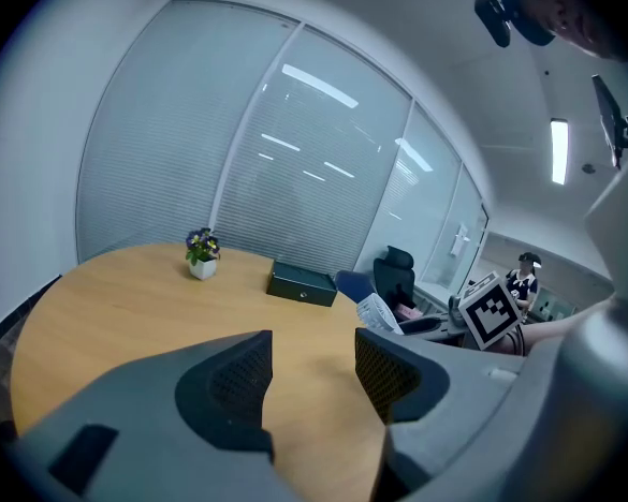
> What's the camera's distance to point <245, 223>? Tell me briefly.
Close to 95.4 centimeters.
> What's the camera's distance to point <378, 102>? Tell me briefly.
Close to 95.0 centimeters.
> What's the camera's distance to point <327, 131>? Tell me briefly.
Close to 92.7 centimeters.
